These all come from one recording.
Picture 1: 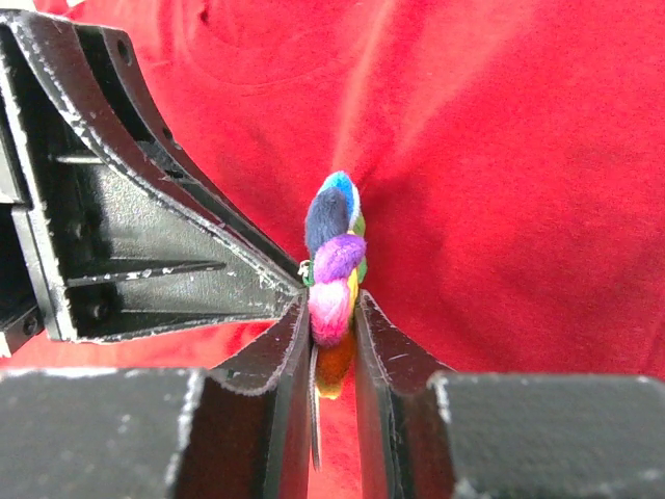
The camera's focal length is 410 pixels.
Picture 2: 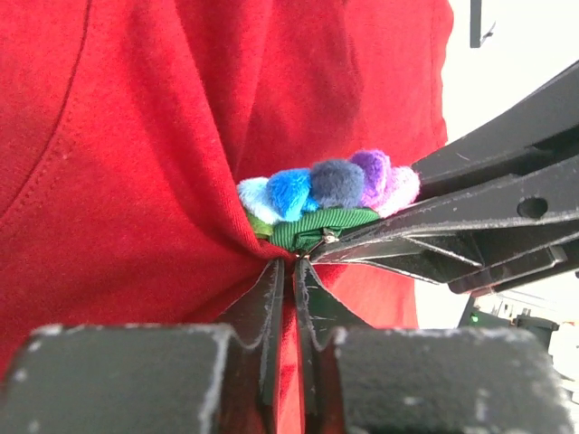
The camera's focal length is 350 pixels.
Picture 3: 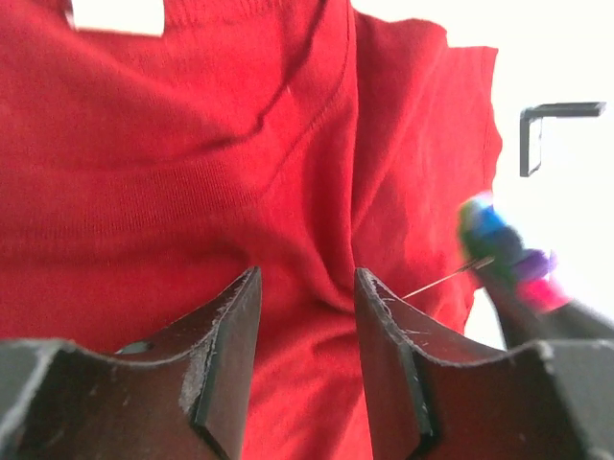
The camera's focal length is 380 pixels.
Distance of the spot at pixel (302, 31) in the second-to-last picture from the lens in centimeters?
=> about 14.4cm
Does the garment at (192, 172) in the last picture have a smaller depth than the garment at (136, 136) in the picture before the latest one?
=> no
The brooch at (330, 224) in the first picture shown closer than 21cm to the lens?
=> yes
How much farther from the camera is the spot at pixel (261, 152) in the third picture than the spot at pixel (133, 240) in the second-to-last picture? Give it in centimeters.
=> 4.2cm
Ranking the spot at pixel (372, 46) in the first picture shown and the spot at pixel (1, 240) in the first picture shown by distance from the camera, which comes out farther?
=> the spot at pixel (372, 46) in the first picture shown
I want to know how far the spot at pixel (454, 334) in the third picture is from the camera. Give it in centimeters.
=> about 8.4cm
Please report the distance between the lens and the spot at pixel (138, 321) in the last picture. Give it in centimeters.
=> about 11.3cm
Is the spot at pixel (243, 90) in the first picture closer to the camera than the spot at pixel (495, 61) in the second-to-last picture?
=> yes
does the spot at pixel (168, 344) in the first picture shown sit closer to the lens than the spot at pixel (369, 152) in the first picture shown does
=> no
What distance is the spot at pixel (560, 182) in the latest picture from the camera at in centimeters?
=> about 62.1cm
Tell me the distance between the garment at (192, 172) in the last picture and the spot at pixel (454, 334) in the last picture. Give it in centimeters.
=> about 9.0cm
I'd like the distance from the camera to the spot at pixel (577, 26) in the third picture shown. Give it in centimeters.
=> about 56.3cm
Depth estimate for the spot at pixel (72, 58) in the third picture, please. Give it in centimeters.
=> about 9.4cm
